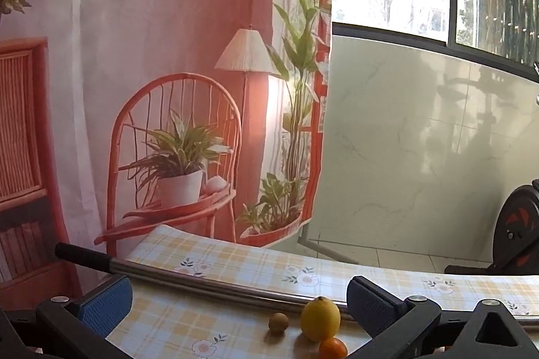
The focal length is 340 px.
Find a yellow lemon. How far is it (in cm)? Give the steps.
Position in the image: (319, 316)
Edges: (300, 326), (339, 311)
Apparent size = sqrt((339 - 300)^2 + (326 - 311)^2) = 42 px
Real size: about 5.4 cm
Depth = focal length * real size / apparent size = 340 * 5.4 / 42 = 43.7 cm
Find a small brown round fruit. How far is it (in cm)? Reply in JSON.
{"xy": [279, 320], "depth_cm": 43.8}
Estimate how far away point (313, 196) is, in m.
1.381
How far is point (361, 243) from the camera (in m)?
1.564
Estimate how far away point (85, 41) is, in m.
0.540
